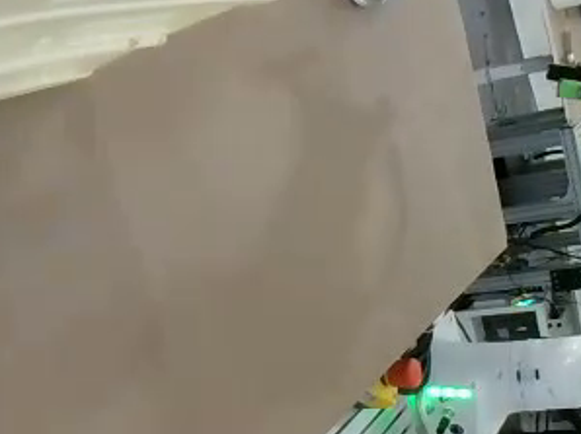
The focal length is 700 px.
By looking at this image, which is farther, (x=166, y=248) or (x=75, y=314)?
(x=166, y=248)

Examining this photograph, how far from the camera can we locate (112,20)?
29.2 centimetres

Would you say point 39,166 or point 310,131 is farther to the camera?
point 310,131

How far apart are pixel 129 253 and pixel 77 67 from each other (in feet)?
0.449

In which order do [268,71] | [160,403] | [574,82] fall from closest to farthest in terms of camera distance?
[160,403], [268,71], [574,82]

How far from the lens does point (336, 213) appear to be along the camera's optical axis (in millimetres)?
702

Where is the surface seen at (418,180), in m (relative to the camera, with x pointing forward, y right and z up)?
(0.880, 0.159, 0.049)

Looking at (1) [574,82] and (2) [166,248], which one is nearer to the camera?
(2) [166,248]

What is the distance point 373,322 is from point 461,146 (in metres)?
0.397

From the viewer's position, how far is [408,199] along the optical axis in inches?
33.54

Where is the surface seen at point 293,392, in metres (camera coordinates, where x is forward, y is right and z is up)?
(0.610, 0.000, -0.154)

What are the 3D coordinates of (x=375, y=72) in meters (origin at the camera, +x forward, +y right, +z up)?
(0.805, 0.093, 0.169)

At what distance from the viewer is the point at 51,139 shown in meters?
0.431

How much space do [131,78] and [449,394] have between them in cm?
77.4

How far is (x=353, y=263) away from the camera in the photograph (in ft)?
2.382

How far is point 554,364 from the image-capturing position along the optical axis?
1.008m

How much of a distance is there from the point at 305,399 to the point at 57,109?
13.45 inches

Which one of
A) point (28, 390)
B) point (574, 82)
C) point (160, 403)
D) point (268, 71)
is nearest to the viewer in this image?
point (28, 390)

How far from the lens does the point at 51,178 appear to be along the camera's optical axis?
16.86 inches

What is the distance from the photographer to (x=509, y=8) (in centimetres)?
431.9

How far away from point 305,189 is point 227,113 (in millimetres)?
121

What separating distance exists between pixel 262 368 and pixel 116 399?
0.529 ft

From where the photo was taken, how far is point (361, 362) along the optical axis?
2.339 ft
